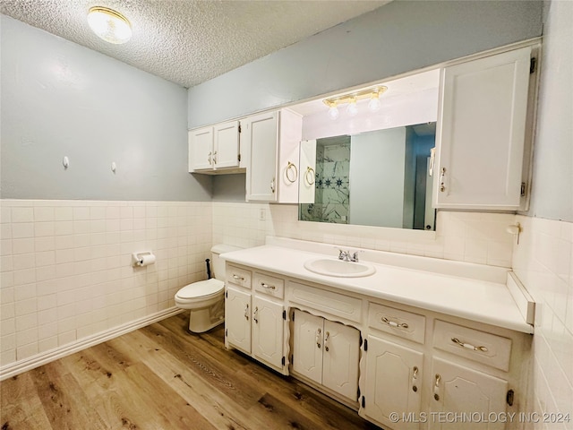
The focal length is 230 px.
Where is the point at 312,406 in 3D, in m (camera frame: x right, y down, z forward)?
(0.16, 1.21, 1.47)

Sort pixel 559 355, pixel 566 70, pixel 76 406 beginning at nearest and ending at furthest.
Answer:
1. pixel 559 355
2. pixel 566 70
3. pixel 76 406

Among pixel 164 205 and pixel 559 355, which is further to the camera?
pixel 164 205

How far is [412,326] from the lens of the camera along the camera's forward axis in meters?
1.15

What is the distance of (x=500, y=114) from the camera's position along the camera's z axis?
113 centimetres

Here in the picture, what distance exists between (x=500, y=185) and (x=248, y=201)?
1728 mm

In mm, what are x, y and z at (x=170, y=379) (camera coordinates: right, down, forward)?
(-840, 1190, 1686)

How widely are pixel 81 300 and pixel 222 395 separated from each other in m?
1.48

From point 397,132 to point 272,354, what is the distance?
185 centimetres

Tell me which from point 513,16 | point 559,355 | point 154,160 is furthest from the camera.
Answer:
point 154,160

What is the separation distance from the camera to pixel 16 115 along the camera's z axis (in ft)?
5.47

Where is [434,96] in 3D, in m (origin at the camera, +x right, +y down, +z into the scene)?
(0.98, -0.78, 1.54)

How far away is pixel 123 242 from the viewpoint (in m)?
2.24

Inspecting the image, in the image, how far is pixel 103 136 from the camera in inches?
82.0

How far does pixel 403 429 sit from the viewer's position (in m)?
1.20

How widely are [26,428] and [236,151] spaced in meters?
2.28

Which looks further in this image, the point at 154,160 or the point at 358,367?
the point at 154,160

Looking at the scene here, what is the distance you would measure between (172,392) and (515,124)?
2502 mm

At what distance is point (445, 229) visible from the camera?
150 cm

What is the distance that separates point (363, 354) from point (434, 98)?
1.66 metres

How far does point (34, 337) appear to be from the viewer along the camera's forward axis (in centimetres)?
177

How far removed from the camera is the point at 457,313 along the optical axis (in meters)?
1.00

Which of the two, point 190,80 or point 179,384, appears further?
point 190,80
